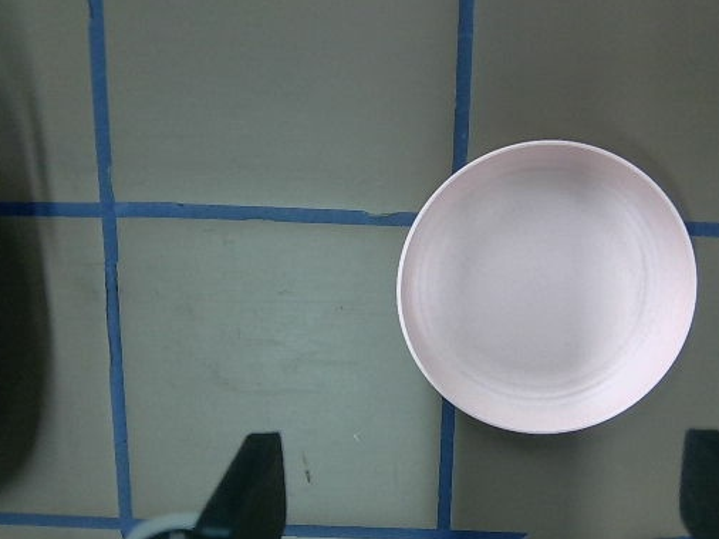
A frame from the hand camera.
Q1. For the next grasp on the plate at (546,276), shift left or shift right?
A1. The plate at (546,276) is positioned to the gripper's right.

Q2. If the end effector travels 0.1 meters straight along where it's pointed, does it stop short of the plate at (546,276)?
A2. Yes

